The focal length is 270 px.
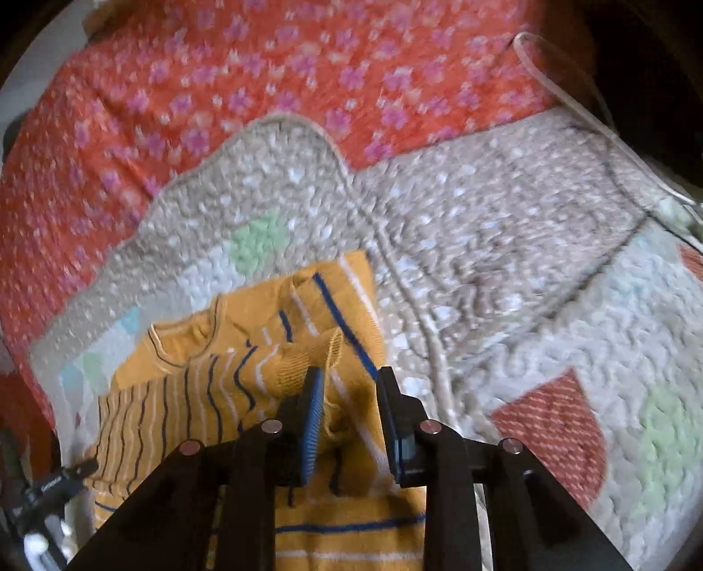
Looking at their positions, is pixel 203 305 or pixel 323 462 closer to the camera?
pixel 323 462

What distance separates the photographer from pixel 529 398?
5.03 inches

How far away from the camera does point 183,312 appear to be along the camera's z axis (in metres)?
0.305

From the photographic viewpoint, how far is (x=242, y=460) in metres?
0.059

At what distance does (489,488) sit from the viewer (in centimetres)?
5.7

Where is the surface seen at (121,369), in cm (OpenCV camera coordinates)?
(-31.4, 10.9, 26.2)

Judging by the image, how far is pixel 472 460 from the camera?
2.53 inches

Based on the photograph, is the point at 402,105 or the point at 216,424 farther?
the point at 402,105

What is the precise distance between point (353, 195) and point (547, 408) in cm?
25.6

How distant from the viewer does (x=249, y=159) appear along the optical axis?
0.271m

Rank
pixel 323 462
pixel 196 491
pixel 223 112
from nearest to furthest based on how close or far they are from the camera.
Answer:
pixel 196 491
pixel 323 462
pixel 223 112

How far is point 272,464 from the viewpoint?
6.5cm

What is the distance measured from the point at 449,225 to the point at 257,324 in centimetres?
19.3

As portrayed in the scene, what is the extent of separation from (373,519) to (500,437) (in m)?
0.083

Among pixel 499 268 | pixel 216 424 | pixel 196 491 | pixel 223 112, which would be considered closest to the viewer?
pixel 196 491

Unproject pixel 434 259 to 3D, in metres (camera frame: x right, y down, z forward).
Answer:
(0.067, -0.021, 0.214)

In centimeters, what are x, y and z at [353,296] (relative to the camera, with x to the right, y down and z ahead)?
(0.2, 0.7, 18.0)

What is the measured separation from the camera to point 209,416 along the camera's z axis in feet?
0.540

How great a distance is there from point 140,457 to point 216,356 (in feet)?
0.529

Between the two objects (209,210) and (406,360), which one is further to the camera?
(209,210)

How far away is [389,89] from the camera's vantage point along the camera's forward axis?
0.278 meters

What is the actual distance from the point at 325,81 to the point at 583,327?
35.9 cm

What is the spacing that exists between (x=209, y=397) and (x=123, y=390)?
0.215m
